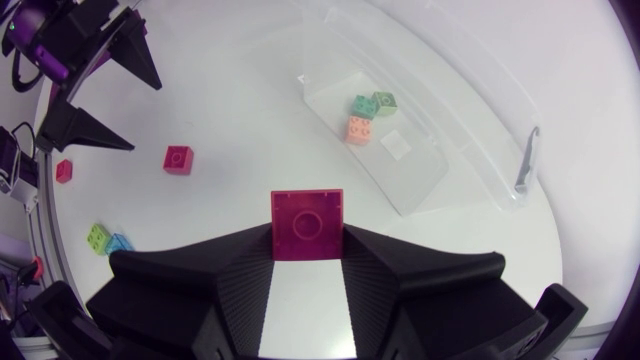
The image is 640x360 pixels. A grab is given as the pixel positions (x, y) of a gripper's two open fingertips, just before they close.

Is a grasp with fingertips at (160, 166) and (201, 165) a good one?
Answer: Yes

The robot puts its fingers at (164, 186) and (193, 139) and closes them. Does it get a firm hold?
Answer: Yes

